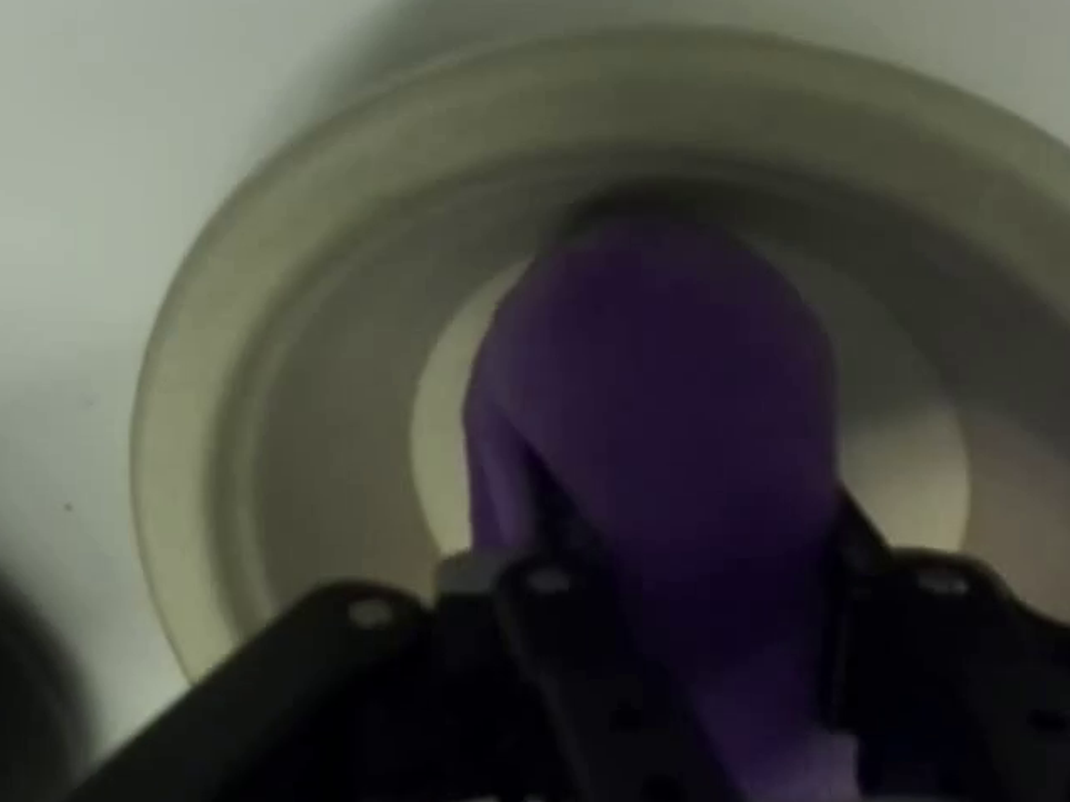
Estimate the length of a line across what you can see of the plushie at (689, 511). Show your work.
Physical span ≈ 4.8 cm
Opposite edges: (472, 524), (840, 503)
Span in pixels = √((840 - 472)² + (524 - 503)²) = 369 px
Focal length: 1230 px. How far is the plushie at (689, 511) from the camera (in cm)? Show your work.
Depth = focal length × physical span / span in pixels = 1230 × 4.8 / 369 = 16.0 cm
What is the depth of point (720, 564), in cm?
14.1
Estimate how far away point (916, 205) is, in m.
0.139
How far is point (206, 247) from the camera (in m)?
0.166
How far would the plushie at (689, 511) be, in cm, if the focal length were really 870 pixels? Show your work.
Depth = focal length × physical span / span in pixels = 870 × 4.8 / 369 = 11.3 cm
